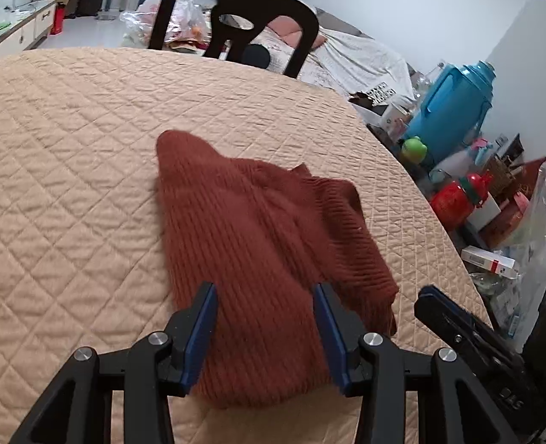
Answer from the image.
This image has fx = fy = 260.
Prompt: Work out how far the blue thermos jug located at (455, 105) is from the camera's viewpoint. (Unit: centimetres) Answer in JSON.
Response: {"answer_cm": 50.9}

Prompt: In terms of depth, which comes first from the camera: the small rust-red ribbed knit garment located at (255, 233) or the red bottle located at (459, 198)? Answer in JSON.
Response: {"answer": "small rust-red ribbed knit garment"}

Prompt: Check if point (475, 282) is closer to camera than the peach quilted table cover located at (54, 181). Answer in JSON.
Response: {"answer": false}

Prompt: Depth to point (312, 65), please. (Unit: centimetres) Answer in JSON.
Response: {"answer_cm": 198.3}

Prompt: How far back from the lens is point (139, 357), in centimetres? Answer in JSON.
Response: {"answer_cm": 6.5}

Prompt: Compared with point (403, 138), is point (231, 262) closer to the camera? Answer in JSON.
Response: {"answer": true}

